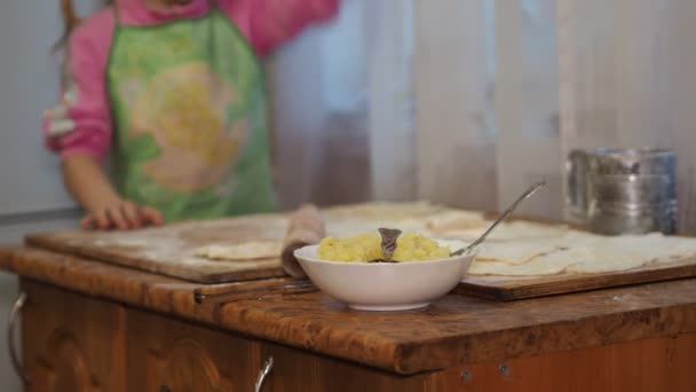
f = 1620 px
which one closer to camera, the wooden cutting board @ column 178, row 247 or the metal spoon @ column 500, row 218? -> the metal spoon
Work out how far the rolling pin @ column 301, row 236 is from the wooden cutting board @ column 178, row 247. Give it in feet. No need to be exact. -> 1 foot
The white bowl @ column 386, row 280 or the flatbread dough @ column 240, row 251: which one is nearer the camera? -> the white bowl
